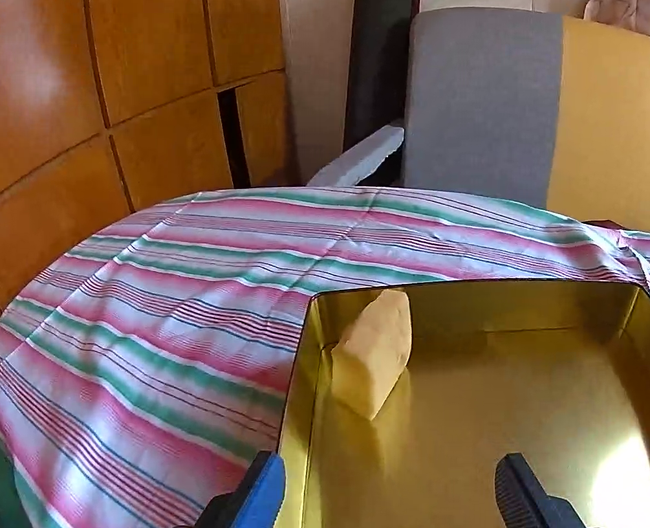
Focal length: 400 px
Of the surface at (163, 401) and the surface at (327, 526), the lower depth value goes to the surface at (327, 526).
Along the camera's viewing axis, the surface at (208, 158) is 1070 mm out.
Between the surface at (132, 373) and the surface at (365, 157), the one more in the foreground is the surface at (132, 373).
